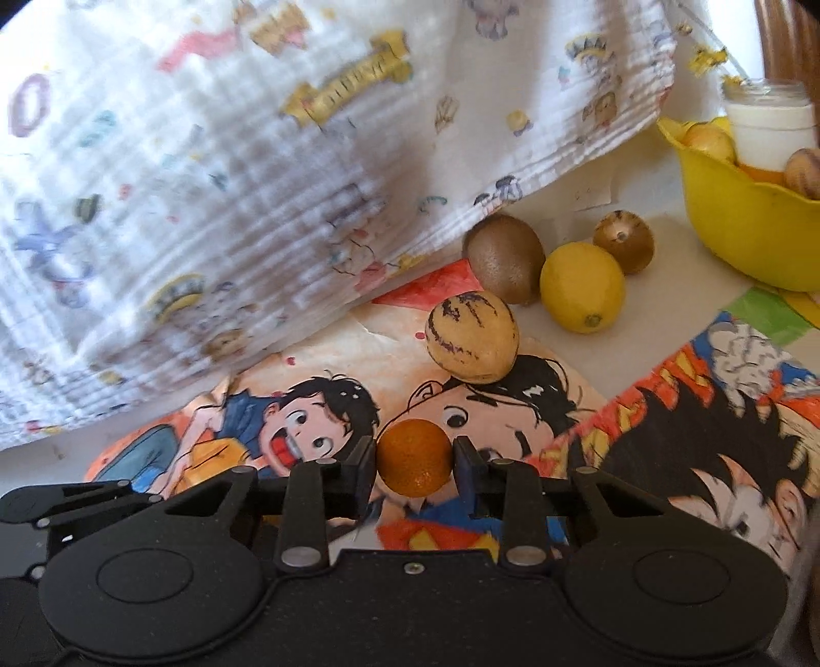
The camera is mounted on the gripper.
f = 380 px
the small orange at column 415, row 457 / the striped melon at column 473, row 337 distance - 9 cm
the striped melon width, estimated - 5 cm
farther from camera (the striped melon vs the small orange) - the striped melon
